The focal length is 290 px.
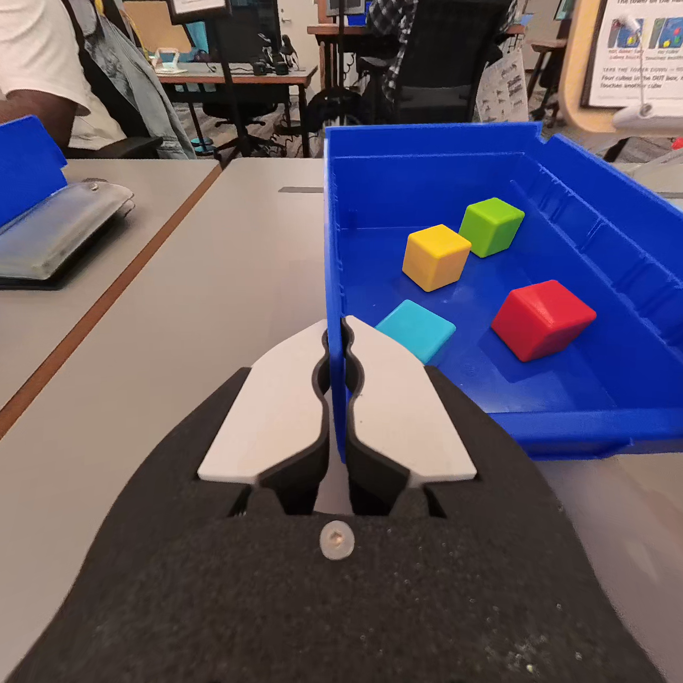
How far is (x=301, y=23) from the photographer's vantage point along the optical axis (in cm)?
391.4

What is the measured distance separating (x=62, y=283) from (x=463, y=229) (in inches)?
17.89

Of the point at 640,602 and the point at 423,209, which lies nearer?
the point at 640,602

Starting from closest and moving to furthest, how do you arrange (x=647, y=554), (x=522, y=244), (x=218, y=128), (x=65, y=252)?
(x=647, y=554)
(x=522, y=244)
(x=65, y=252)
(x=218, y=128)

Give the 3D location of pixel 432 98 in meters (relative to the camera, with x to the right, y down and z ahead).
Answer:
(0.468, -1.246, 1.469)

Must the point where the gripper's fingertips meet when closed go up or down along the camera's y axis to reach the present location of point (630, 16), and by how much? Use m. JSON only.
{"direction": "up", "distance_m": 0.312}

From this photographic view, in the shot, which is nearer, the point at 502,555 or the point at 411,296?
the point at 502,555

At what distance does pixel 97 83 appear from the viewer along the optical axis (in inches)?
32.28

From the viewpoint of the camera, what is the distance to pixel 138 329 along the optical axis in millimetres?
269

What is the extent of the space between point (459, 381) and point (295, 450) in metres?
0.174

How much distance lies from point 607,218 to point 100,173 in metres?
0.786

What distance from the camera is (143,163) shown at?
0.597 meters

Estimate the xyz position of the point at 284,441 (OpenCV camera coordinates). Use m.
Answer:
(-0.014, 0.025, 0.070)

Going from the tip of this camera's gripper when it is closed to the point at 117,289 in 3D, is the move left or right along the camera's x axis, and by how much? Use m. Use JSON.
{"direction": "left", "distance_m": 0.250}

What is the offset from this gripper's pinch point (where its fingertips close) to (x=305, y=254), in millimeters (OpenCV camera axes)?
(-43, -99, 214)

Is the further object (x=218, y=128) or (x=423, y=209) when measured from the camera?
(x=218, y=128)

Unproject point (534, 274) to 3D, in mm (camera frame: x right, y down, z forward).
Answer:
(185, -64, 274)

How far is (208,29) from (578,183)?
3.364 meters

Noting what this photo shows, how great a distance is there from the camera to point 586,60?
0.982 ft

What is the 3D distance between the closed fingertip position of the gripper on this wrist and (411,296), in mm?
147

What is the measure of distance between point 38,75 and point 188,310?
0.757m

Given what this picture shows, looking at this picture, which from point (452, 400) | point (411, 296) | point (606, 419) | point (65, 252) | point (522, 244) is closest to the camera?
point (452, 400)

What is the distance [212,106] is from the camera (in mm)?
2244

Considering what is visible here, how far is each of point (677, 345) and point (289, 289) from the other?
296 mm

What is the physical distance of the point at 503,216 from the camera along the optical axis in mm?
277

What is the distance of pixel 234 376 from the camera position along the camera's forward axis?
0.091 metres

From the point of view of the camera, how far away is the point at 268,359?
0.098 m
